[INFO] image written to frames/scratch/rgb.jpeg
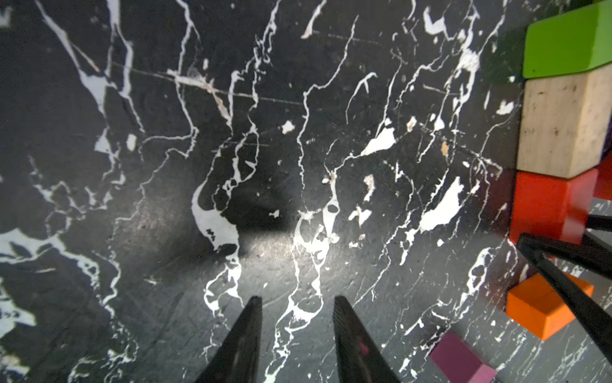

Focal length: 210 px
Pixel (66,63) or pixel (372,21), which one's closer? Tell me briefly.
Looks like pixel (66,63).
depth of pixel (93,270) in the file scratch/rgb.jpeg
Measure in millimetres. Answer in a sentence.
Pixel (93,270) in the file scratch/rgb.jpeg sits about 95 millimeters away.
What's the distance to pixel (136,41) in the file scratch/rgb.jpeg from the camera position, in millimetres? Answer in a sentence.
It's about 80 millimeters away.
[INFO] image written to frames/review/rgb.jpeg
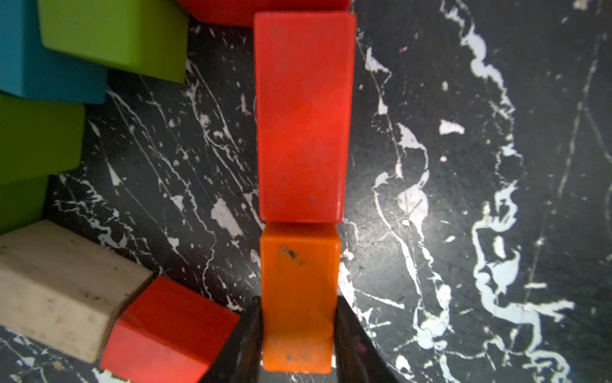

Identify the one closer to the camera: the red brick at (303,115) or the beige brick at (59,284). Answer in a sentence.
The red brick is in front.
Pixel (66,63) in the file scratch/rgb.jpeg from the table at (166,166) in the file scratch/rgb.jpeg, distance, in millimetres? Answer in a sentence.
The distance is about 45 millimeters.
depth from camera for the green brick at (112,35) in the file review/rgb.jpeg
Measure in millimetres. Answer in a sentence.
The green brick at (112,35) in the file review/rgb.jpeg sits about 61 millimeters away.
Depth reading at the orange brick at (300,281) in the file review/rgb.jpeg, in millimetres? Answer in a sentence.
I'd say 79 millimeters.
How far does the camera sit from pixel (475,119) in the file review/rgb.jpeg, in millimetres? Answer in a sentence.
That's 91 millimeters.
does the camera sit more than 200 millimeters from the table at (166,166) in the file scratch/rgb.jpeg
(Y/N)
N
